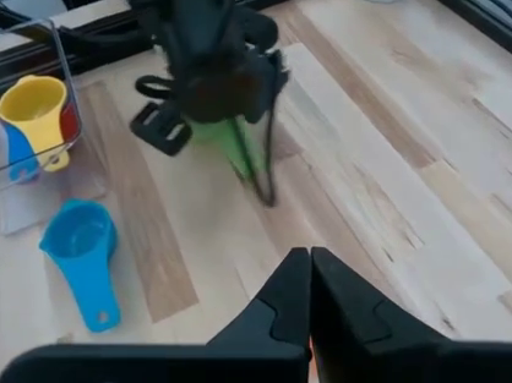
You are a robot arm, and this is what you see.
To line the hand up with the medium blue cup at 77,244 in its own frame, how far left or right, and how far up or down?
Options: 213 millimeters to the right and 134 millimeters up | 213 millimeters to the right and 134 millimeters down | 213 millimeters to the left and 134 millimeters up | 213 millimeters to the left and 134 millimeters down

213 millimeters to the left and 134 millimeters down

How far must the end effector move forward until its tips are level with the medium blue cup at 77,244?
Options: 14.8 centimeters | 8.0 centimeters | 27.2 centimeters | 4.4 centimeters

27.2 centimeters

